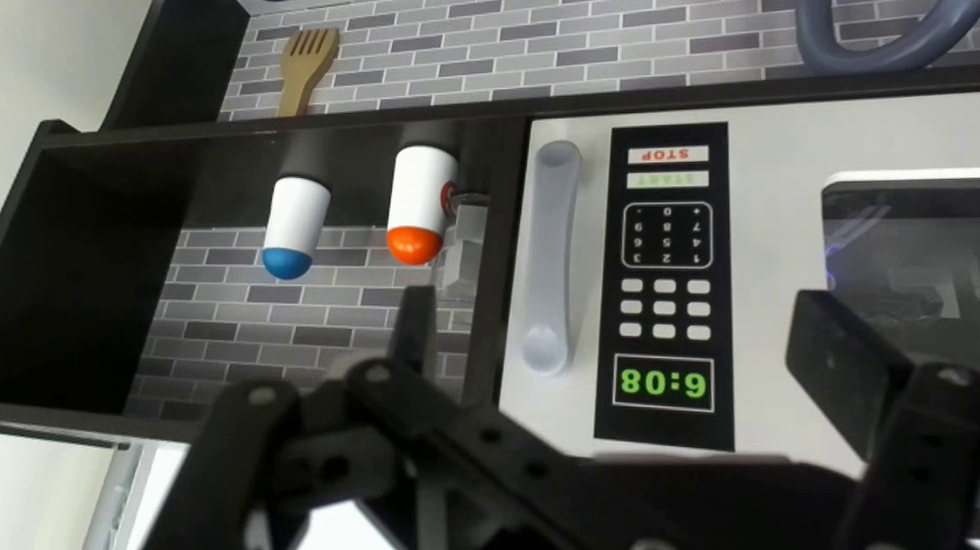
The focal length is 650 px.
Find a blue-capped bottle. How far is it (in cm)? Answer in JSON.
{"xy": [297, 216], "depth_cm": 38.2}
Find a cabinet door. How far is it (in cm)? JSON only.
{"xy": [776, 222], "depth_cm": 25.0}
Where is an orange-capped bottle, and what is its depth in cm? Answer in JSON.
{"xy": [419, 190], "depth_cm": 32.7}
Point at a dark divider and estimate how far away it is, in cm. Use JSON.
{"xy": [504, 264], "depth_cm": 27.4}
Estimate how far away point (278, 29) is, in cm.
55.8
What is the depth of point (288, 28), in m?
0.555
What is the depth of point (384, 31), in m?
0.519
